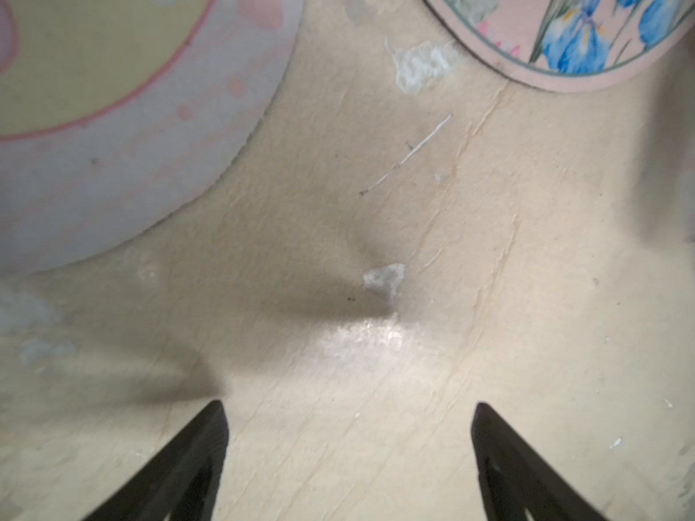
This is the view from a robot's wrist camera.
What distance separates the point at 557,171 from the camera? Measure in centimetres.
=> about 11.3 centimetres
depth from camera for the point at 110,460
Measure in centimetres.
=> about 10.4 centimetres
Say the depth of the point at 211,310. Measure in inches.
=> about 3.8 inches
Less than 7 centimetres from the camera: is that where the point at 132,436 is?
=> no
